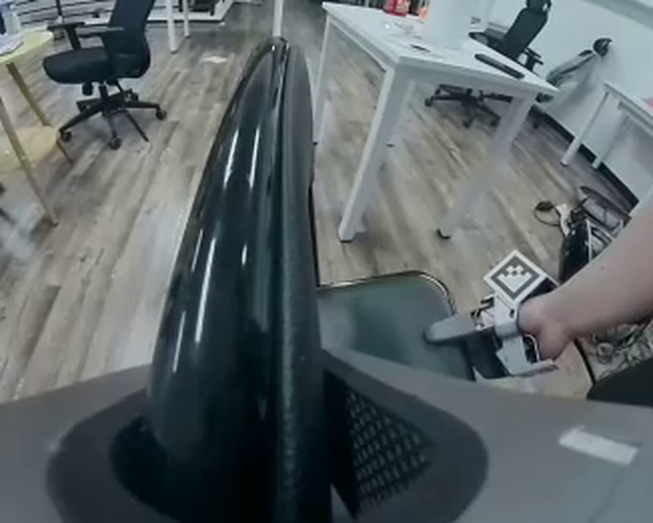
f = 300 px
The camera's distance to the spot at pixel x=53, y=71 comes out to 93.7 cm.
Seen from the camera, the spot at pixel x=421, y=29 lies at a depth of 80.4 cm.
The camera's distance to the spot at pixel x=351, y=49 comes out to 319.0 cm.
